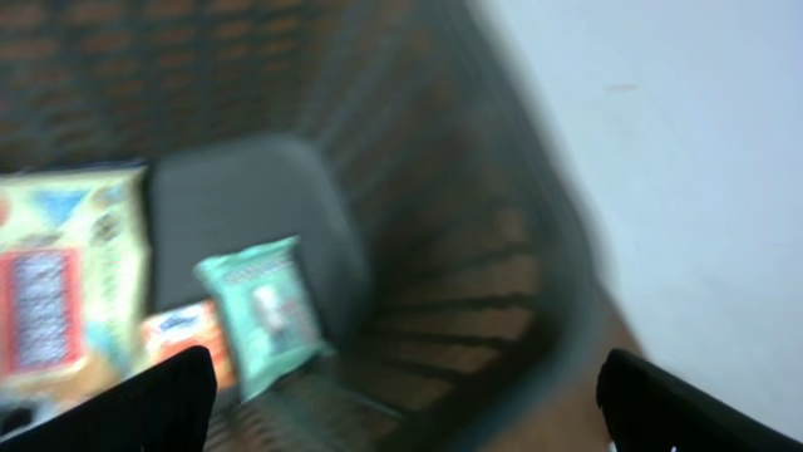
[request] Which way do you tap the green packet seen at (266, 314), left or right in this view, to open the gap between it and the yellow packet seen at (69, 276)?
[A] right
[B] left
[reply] [A]
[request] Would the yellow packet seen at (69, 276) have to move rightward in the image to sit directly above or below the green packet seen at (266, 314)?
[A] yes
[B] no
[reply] [A]
